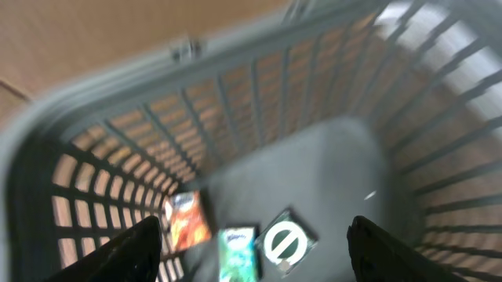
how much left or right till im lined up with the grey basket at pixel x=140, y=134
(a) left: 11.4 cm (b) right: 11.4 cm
a
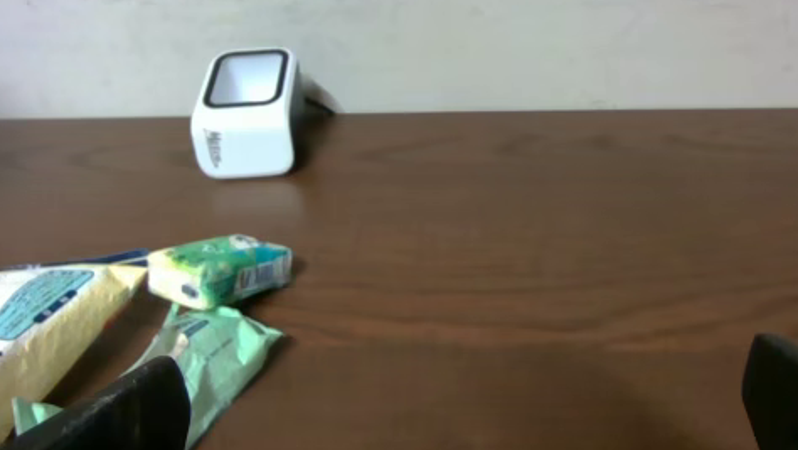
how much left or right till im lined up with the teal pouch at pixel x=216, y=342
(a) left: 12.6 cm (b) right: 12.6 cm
a
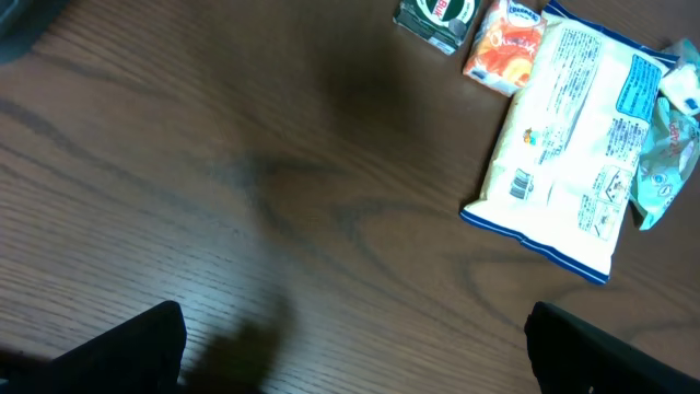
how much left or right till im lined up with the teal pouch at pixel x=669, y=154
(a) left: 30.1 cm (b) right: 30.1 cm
b
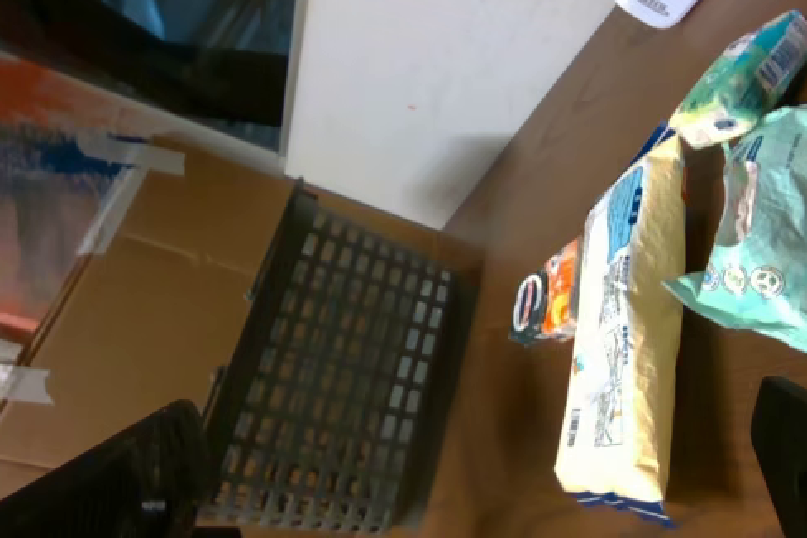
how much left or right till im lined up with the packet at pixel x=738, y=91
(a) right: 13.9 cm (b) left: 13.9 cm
a
